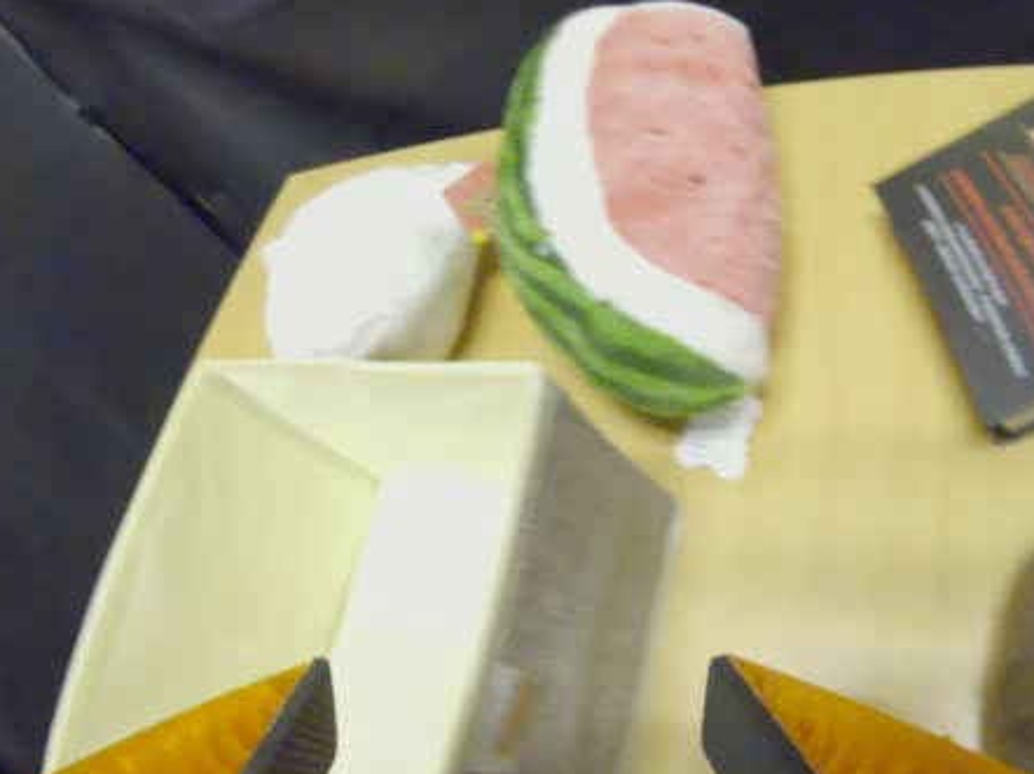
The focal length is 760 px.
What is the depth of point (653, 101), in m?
0.371
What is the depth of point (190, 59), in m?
0.721
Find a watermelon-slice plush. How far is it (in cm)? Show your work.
Position in the image: (639, 174)
Edges: (494, 210), (780, 210)
Span in pixels = 780 - 494 = 286 px
Real span: about 14.4 cm
Depth = focal length * real span / span in pixels = 760 * 14.4 / 286 = 38.3 cm
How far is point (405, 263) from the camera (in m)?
0.448
